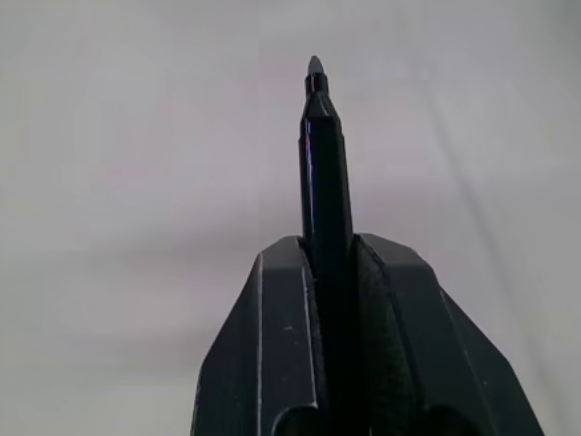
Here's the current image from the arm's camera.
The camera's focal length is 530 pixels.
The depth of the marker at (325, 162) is 10.0 centimetres.
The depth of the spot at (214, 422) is 6.0 centimetres.
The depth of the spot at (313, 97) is 11.1 centimetres.
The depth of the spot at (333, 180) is 9.8 centimetres.
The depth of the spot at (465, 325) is 6.9 centimetres.
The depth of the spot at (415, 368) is 6.1 centimetres.
